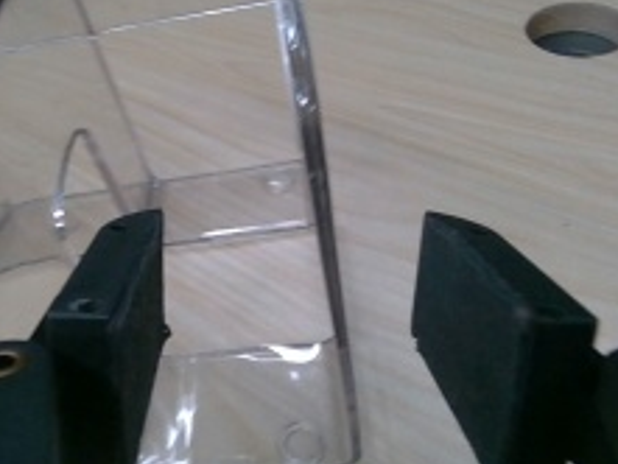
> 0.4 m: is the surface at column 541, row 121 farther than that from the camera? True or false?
false
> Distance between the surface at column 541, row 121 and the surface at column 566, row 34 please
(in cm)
They're about 8.1 cm apart.
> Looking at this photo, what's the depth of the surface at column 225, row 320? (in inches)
The surface at column 225, row 320 sits about 9.4 in away.
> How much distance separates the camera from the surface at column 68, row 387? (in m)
0.070 m, roughly.
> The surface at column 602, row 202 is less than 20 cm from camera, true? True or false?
false
